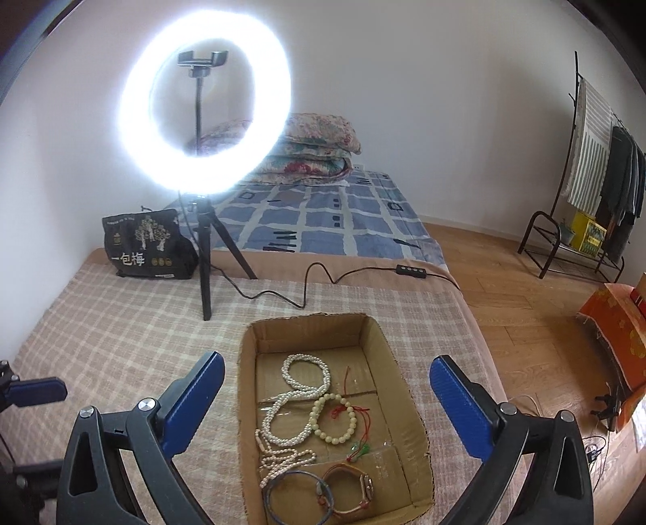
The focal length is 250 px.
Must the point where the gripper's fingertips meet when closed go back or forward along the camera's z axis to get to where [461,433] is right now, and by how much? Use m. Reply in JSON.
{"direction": "back", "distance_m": 0.061}

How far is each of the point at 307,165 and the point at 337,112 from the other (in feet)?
1.826

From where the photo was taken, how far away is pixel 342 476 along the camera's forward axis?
0.671ft

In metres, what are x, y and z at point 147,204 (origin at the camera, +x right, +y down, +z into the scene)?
(-0.676, -0.291, 0.738)

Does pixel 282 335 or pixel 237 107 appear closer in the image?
pixel 282 335

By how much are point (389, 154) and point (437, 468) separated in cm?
154.6

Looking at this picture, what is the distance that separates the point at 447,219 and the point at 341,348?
1.591 m

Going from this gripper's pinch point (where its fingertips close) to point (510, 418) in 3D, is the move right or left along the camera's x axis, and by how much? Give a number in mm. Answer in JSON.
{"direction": "right", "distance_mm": 59}

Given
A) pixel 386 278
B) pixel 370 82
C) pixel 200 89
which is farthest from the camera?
pixel 370 82

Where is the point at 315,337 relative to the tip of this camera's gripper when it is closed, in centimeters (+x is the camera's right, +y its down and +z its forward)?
(-1.4, 4.1, 20.7)

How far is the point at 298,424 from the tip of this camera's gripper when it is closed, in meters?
0.187

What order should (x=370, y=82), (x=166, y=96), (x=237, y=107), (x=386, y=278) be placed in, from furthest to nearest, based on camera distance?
(x=237, y=107), (x=370, y=82), (x=166, y=96), (x=386, y=278)

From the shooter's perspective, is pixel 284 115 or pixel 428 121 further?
pixel 428 121

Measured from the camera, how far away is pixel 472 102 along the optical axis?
1053mm

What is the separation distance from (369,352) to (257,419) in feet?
0.566

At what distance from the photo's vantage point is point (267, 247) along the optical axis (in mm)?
609

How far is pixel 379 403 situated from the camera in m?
0.286

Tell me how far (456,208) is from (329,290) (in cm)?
150.2

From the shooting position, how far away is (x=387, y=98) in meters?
1.140

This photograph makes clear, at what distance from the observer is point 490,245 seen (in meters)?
1.451

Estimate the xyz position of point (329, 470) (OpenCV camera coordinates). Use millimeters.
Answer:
(5, 194, 200)

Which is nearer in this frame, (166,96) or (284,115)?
(284,115)

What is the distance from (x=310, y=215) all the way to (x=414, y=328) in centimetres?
52.8

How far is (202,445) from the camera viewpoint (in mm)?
220

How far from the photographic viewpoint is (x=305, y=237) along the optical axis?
2.168 feet

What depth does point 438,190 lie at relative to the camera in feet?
4.816

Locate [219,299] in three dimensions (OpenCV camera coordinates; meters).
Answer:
(-0.192, 0.034, 0.424)
